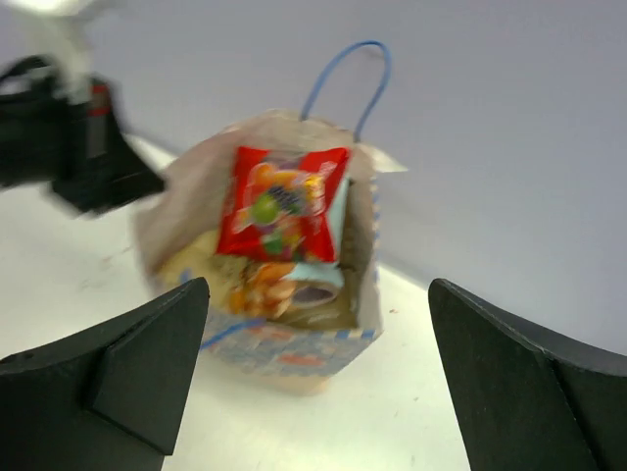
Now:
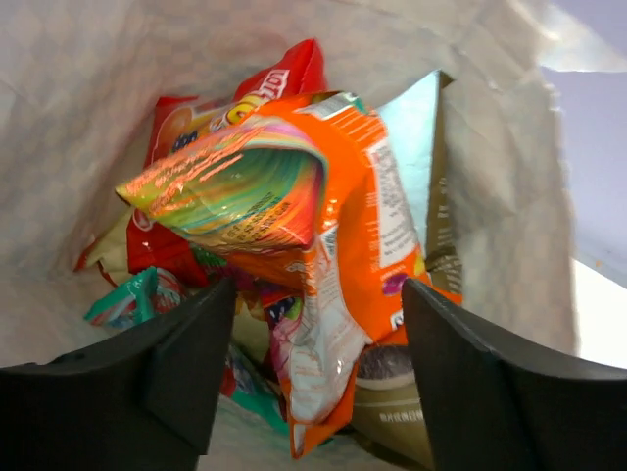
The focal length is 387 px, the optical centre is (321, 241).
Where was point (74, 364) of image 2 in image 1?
on the gripper
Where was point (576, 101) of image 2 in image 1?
[431, 195]
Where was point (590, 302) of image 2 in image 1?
hidden
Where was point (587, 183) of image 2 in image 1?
[457, 246]
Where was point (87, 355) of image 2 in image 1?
on the gripper
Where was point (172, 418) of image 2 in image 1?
on the gripper
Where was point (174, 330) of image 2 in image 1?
on the gripper
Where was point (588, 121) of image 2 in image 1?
[441, 206]
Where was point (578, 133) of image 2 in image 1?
[439, 214]
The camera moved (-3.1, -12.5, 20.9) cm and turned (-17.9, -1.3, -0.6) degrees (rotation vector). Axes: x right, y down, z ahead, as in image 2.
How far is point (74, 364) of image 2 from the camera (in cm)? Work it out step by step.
Same point in image 1: it moves with the camera, so can't triangulate
Depth ≈ 6.8 cm
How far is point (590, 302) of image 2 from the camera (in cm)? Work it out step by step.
Same point in image 1: hidden, so can't triangulate
Depth ≈ 44.0 cm
